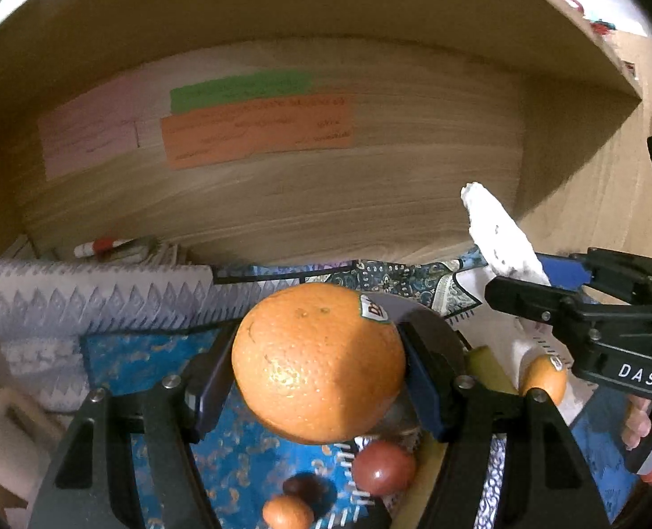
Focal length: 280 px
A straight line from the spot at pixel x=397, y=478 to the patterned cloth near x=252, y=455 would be 12.6 cm long.
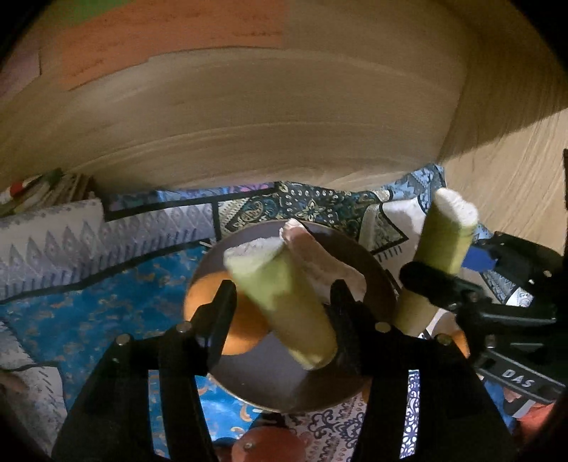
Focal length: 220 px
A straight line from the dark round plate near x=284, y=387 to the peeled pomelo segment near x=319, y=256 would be 12.6 cm long.
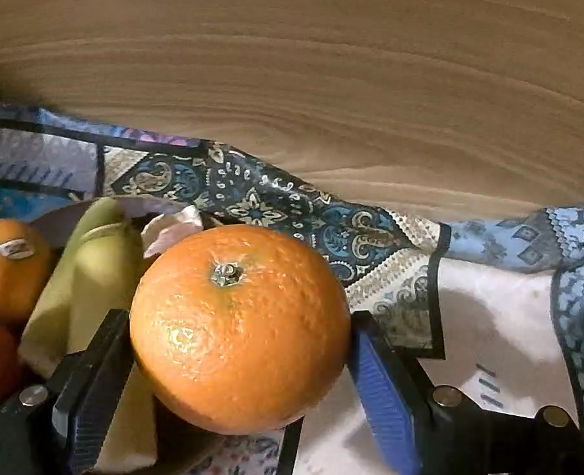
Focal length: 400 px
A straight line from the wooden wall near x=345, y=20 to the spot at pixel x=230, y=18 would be 6.4 cm long.
